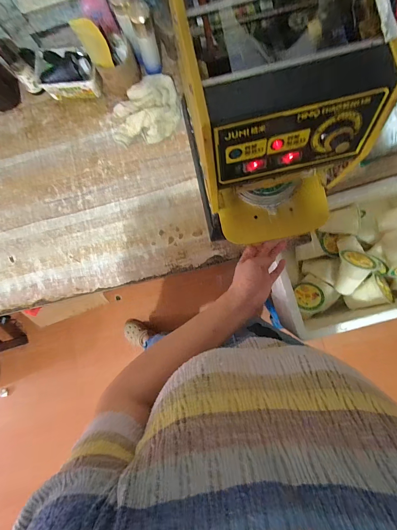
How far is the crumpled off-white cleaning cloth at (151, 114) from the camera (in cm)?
68.9
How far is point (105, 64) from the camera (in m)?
0.58
